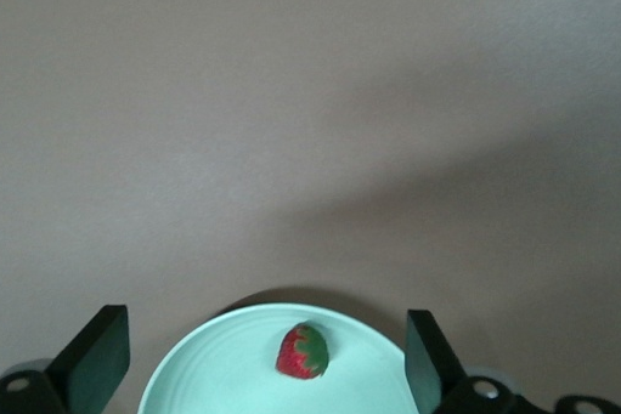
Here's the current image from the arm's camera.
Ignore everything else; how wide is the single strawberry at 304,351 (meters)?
0.030 metres
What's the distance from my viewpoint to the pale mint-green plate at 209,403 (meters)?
0.313 metres
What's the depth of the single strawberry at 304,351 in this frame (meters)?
0.277 metres
